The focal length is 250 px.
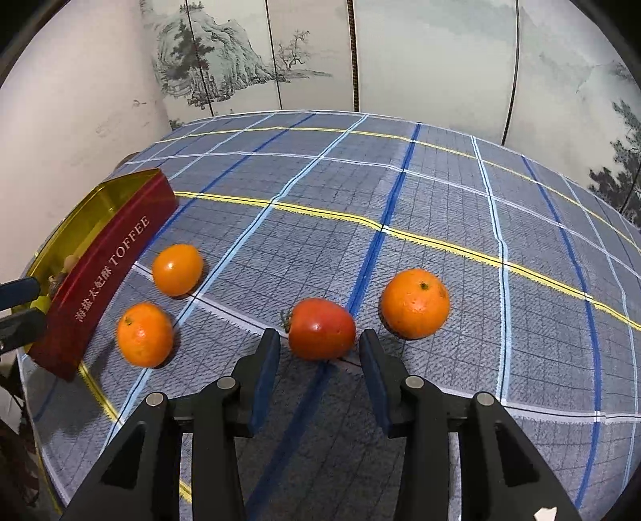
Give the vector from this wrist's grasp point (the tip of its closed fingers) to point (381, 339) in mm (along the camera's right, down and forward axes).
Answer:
(34, 1, 2)

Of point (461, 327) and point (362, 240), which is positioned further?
point (362, 240)

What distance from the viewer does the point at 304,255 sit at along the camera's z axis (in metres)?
0.18

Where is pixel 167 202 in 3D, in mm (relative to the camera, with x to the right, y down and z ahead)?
(-166, -76, 225)

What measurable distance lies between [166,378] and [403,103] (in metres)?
0.85

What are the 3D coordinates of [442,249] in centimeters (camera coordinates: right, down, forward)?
(9.3, -1.7, 16.9)

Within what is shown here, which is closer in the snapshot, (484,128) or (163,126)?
(484,128)

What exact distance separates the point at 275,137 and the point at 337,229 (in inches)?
10.05

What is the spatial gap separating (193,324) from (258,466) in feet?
0.32

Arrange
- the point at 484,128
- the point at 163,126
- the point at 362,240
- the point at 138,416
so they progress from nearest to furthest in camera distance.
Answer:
the point at 138,416, the point at 362,240, the point at 484,128, the point at 163,126

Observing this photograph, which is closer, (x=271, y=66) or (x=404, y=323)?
(x=404, y=323)

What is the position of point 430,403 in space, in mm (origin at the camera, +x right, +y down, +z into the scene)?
(34, 41, 63)

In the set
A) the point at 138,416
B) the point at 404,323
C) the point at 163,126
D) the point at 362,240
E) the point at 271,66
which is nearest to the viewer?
the point at 138,416

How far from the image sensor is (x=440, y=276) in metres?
0.15

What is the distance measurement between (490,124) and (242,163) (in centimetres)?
72.5

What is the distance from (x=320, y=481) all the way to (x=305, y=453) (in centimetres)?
1.7

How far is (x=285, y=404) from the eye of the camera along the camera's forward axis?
0.11 m

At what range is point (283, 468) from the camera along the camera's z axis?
0.294 ft

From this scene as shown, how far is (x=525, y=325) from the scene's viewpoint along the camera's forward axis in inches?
4.76

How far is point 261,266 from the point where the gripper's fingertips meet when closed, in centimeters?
7.4

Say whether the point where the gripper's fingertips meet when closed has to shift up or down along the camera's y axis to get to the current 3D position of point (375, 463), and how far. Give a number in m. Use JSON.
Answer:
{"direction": "down", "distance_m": 0.054}

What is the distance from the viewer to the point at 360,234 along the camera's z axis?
18.5 centimetres

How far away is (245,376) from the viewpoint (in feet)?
0.26

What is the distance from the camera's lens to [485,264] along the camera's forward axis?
157 mm

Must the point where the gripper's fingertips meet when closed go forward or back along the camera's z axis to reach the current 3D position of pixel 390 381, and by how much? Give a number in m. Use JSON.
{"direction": "back", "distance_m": 0.052}

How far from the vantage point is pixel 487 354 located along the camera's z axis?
11.5cm

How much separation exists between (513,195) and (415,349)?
240 mm
